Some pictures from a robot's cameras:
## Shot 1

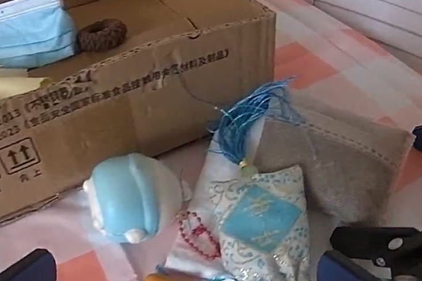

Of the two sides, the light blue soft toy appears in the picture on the left.
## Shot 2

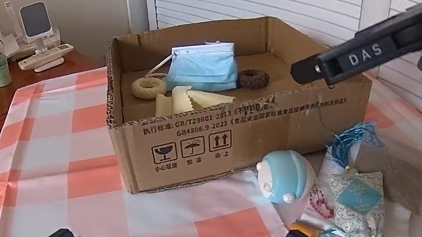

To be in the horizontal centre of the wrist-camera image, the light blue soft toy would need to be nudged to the left.
